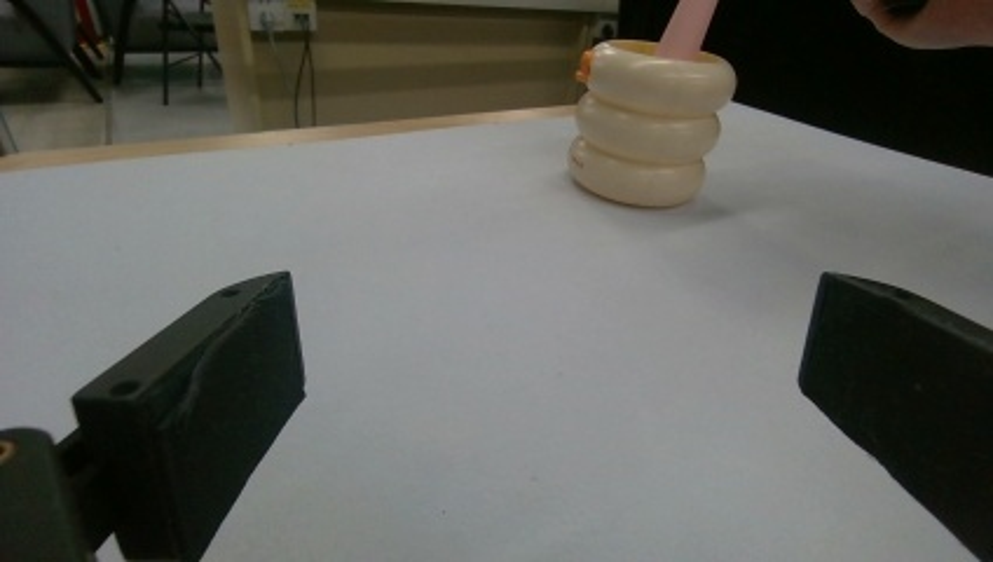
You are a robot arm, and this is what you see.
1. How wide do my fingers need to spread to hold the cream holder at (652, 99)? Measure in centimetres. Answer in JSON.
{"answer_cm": 9.6}
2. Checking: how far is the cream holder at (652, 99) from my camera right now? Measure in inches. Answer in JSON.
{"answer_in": 12.7}
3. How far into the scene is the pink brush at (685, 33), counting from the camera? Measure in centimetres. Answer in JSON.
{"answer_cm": 32.5}
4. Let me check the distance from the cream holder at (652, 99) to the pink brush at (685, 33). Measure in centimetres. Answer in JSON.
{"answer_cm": 4.8}
